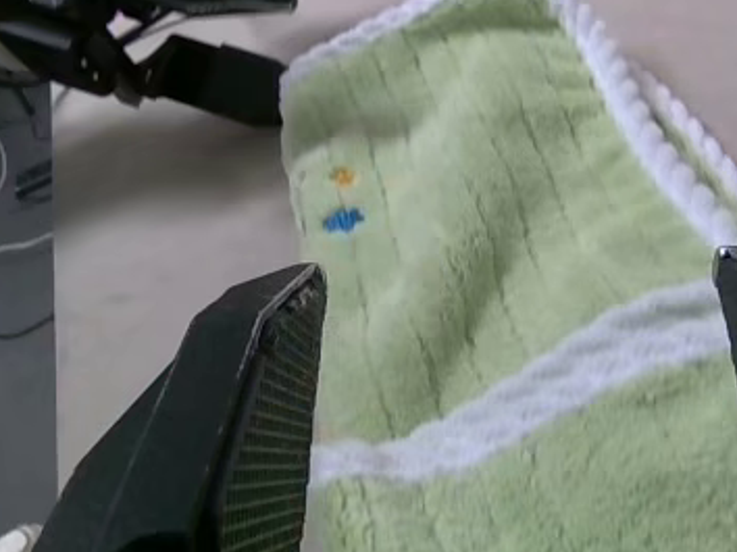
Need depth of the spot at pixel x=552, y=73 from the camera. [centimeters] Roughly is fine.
24 centimeters
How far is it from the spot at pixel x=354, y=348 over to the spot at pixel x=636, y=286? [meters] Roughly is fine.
0.07 meters
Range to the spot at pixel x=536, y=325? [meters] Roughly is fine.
0.19 meters
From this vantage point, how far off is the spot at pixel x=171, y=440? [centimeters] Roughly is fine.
7 centimeters
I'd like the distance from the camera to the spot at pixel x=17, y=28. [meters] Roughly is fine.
0.27 meters
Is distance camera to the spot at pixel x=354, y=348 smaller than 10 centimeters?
no
